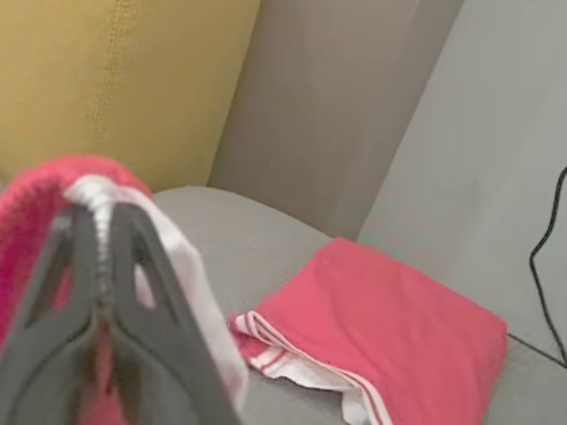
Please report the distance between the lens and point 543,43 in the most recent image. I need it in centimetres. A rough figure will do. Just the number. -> 96
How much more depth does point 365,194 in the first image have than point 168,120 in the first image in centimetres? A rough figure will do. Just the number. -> 24
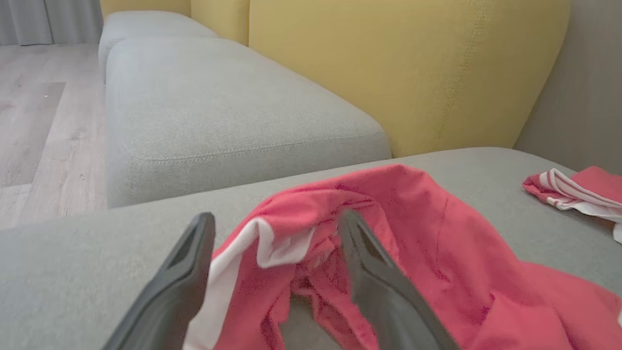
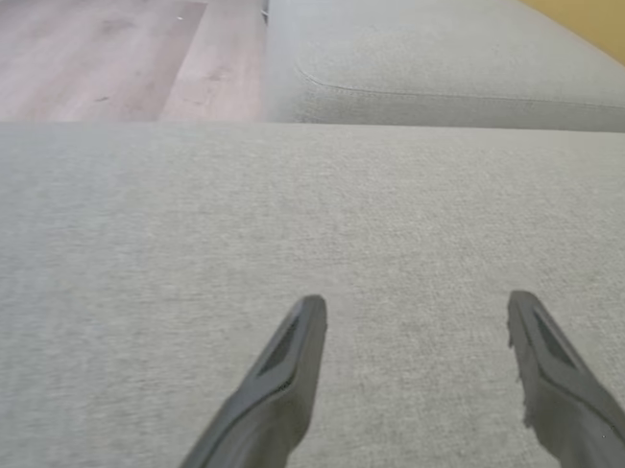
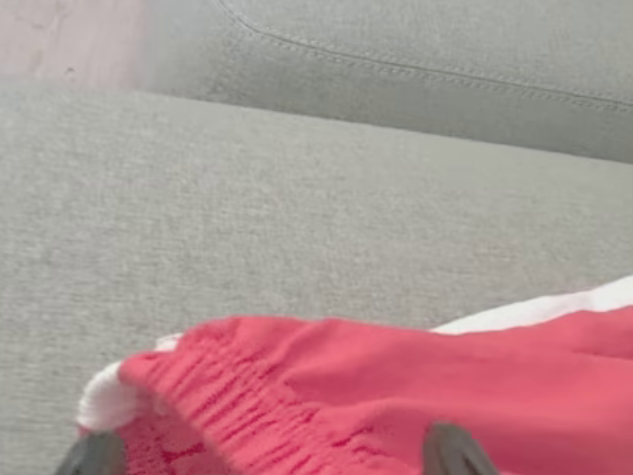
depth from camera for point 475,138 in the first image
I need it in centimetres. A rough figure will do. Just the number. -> 106
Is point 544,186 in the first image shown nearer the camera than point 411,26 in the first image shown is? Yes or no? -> no
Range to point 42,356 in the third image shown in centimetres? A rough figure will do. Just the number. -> 18
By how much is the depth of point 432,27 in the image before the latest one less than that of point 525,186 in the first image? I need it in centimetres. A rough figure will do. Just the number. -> 38
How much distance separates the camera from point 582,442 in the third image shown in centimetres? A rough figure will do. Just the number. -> 6
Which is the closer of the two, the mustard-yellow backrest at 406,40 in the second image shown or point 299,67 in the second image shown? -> mustard-yellow backrest at 406,40 in the second image shown
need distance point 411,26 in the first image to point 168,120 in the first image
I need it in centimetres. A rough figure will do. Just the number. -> 31
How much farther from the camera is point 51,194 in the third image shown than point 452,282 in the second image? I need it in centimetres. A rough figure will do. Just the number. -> 6
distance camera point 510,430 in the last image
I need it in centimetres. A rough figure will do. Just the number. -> 15
